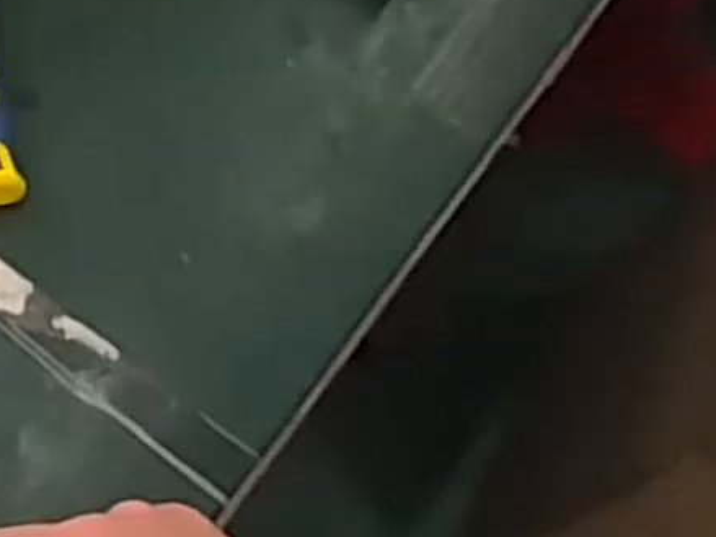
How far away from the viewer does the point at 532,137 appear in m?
1.418

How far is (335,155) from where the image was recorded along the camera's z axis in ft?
2.002

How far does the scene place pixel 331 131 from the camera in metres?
0.609

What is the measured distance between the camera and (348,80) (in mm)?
603

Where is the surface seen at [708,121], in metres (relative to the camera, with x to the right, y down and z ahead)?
(0.313, -0.139, 1.259)

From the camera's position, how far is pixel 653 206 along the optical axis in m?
1.325

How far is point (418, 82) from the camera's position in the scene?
59.2 centimetres

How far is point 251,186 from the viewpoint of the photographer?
0.629 meters

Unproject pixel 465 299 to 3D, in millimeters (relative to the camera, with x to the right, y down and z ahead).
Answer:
(113, 33, 1484)

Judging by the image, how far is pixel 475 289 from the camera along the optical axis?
147.6 cm

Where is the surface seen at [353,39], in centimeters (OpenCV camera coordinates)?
(-0.3, -10.9, 60.9)

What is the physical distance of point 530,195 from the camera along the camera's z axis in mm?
1426
